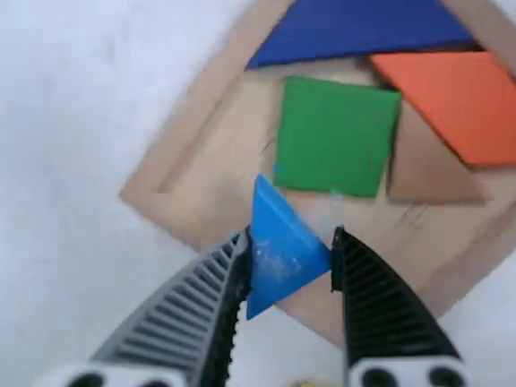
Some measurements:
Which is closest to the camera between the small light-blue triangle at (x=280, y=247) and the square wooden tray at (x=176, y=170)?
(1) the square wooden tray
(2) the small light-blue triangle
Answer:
2
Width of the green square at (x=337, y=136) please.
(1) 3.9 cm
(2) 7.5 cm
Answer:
1
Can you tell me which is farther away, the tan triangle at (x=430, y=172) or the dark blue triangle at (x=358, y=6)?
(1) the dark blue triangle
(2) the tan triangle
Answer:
2
